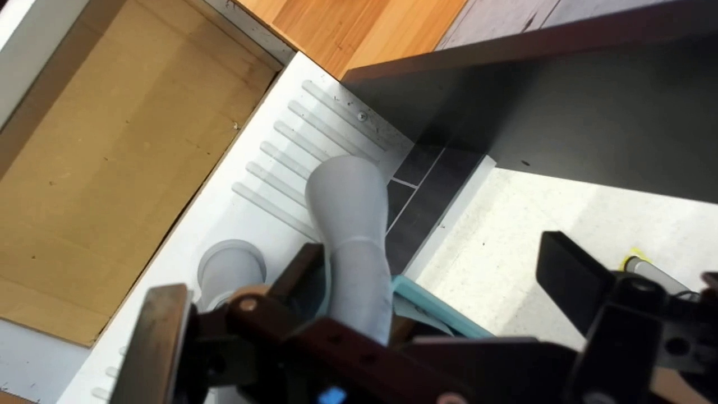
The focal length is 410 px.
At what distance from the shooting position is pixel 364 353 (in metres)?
0.08

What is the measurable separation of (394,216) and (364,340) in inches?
7.82

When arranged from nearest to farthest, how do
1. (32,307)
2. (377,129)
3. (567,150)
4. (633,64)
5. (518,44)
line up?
(633,64)
(518,44)
(567,150)
(377,129)
(32,307)

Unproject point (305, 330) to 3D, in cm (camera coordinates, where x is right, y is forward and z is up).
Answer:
(-1.2, 9.3, -2.9)

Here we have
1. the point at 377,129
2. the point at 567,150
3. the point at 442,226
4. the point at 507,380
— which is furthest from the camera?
the point at 377,129

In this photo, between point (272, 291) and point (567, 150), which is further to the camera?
point (567, 150)

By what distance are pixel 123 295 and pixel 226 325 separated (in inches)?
13.37

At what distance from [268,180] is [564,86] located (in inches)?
8.47

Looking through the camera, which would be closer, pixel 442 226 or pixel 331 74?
pixel 442 226

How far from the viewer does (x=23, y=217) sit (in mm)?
346

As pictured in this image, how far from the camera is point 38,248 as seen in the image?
0.35 metres

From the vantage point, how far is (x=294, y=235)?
311 millimetres

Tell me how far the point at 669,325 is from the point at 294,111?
0.816 feet

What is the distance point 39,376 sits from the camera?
0.33 m

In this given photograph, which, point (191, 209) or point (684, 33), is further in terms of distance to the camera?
point (191, 209)

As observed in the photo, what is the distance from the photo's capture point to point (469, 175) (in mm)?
241

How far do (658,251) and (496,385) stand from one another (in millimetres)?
594

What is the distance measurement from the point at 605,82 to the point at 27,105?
397 mm

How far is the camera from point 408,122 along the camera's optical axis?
0.28 metres

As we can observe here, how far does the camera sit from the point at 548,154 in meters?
0.19

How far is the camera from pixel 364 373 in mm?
79

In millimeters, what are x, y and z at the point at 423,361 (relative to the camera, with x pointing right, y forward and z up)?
(14, 87, -34)

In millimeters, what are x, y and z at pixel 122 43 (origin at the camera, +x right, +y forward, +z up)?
(-196, 341, 131)
